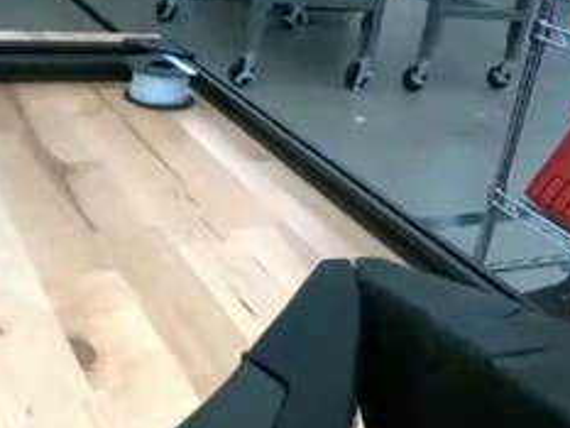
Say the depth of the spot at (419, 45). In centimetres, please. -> Somewhere near 377.1 centimetres.
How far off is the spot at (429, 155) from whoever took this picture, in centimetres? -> Maybe 291.0 centimetres.
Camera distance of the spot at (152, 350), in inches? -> Close to 15.4 inches.
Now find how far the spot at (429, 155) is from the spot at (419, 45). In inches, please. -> Close to 41.5 inches.
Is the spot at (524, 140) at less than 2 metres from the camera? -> No
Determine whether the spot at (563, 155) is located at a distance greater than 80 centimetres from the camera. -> Yes
